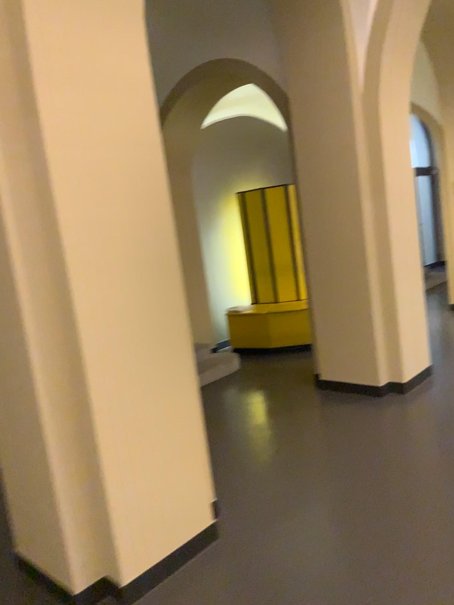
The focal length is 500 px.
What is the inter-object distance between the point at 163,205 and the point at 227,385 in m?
2.96

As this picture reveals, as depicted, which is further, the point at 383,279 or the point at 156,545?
the point at 383,279

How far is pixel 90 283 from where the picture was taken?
6.40ft

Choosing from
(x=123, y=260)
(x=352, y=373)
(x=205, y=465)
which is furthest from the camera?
(x=352, y=373)

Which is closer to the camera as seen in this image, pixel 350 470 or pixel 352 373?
pixel 350 470

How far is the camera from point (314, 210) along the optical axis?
4.09m

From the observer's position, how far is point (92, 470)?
209 cm

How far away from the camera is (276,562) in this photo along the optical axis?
2180mm

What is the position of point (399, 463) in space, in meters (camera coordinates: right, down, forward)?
(0.99, 0.96, 2.88)

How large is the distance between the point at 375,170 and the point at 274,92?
1.25 metres

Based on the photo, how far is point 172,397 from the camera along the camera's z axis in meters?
2.23

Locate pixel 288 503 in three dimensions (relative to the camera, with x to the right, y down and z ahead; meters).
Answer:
(0.33, 1.08, 2.62)

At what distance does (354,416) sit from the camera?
3641 mm

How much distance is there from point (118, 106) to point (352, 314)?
2620 millimetres

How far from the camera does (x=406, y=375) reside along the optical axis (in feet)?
13.2

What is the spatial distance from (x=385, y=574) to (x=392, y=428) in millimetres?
1425

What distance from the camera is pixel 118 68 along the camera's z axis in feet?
6.70

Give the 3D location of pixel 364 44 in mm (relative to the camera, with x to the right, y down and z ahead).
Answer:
(999, -1814, 3645)

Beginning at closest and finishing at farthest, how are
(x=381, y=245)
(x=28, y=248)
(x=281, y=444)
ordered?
1. (x=28, y=248)
2. (x=281, y=444)
3. (x=381, y=245)

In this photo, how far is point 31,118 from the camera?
1.90 metres

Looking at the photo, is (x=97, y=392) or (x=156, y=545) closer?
(x=97, y=392)

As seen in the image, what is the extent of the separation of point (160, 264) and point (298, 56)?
2600mm

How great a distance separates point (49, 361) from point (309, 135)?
288 centimetres
